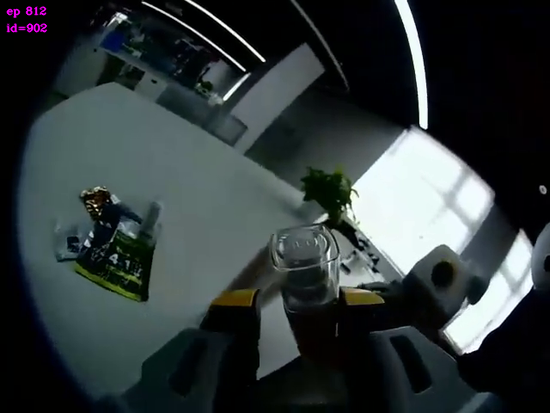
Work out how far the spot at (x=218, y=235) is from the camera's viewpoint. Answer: 37.8 centimetres
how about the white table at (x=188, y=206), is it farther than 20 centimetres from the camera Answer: yes
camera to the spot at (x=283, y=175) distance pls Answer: 295.1 centimetres
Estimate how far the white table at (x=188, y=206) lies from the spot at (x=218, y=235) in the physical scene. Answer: 9.6 centimetres
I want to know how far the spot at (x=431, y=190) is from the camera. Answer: 181.8 centimetres
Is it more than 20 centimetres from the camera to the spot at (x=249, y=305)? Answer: no
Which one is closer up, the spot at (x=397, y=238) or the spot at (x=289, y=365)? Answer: the spot at (x=289, y=365)
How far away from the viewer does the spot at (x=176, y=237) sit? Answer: 27.3 centimetres
